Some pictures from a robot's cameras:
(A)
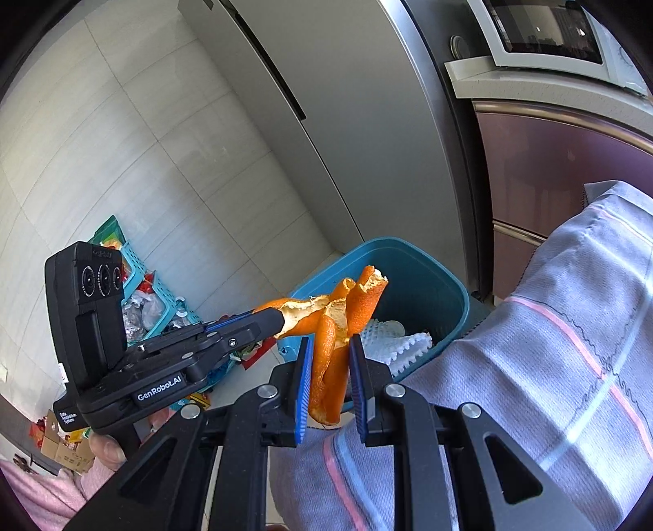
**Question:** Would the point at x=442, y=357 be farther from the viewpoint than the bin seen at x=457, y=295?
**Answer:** No.

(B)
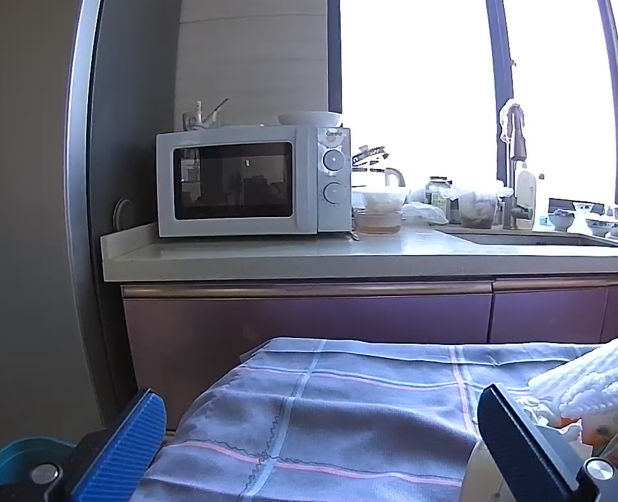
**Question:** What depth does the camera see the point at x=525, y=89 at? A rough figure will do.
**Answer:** Approximately 130 centimetres.

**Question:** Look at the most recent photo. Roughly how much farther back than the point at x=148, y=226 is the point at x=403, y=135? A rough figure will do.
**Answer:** Approximately 42 centimetres.

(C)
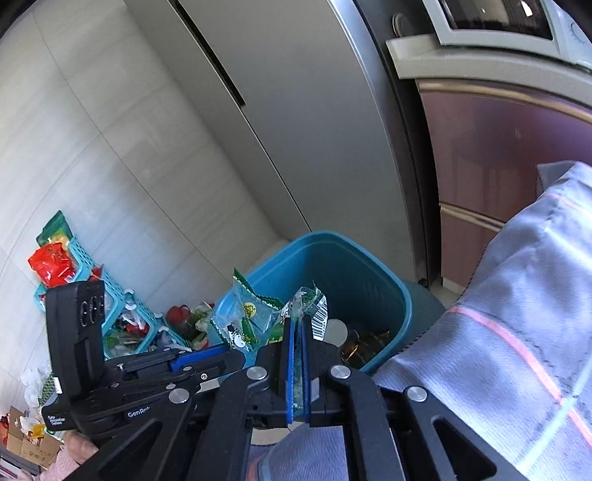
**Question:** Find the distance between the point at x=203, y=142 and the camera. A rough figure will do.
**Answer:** Approximately 109 centimetres.

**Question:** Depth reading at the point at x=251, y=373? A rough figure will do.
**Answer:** Approximately 7 centimetres.

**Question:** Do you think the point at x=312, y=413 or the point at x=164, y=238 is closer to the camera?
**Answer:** The point at x=312, y=413.

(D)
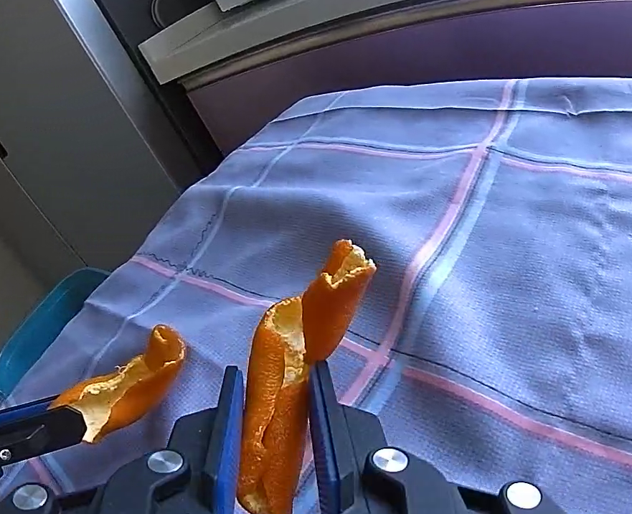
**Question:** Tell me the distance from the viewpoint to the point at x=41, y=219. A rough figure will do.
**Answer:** Approximately 101 centimetres.

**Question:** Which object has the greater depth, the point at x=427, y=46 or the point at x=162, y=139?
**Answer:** The point at x=162, y=139.

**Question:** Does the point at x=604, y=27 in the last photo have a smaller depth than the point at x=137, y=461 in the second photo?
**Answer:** No.

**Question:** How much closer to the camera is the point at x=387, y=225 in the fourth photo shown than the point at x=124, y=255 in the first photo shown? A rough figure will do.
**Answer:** 54 centimetres.

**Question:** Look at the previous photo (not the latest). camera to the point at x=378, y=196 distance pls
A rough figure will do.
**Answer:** Approximately 60 centimetres.

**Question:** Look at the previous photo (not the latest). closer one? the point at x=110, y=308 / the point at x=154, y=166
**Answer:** The point at x=110, y=308.

